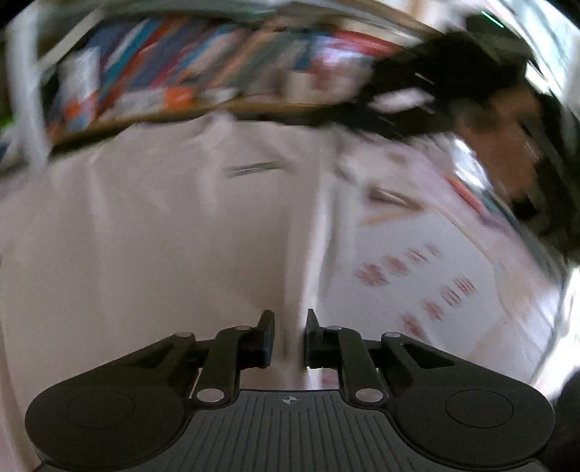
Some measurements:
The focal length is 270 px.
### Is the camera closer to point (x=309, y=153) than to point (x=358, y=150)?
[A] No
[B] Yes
B

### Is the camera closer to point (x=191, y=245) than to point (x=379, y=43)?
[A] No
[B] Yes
B

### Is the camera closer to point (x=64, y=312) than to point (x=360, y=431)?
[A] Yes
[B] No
B

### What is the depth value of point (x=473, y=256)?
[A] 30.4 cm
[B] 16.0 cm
A

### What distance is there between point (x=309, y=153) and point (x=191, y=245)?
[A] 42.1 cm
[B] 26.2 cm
B

